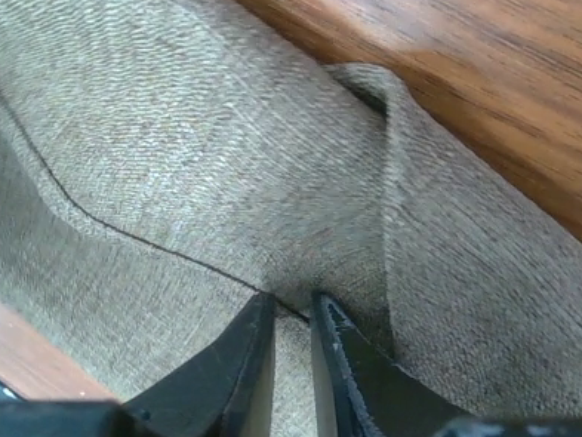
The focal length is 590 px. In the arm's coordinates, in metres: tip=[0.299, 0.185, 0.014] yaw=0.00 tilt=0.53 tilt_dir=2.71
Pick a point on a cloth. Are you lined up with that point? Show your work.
Cloth: at (169, 166)
Going straight down, the gripper lands at: (292, 305)
Offset right in the picture ≈ -0.029 m
Offset up in the picture ≈ 0.036 m
Picture right, in the arm's axes = (cos(yaw), sin(yaw)) = (cos(0.00), sin(0.00)) = (1.000, 0.000)
Picture up, in the arm's axes = (-sin(yaw), cos(yaw)) = (0.000, 1.000)
Move = offset right · picture right + offset up · picture up = -0.029 · (1.000, 0.000) + 0.036 · (0.000, 1.000) = (-0.029, 0.036) m
Target = tip + move = (0.299, 0.185) + (-0.029, 0.036) = (0.270, 0.221) m
Distance to move = √((-0.029)² + 0.036²) = 0.046 m
Lined up (within 0.02 m)? 0.046 ≥ 0.02, so no
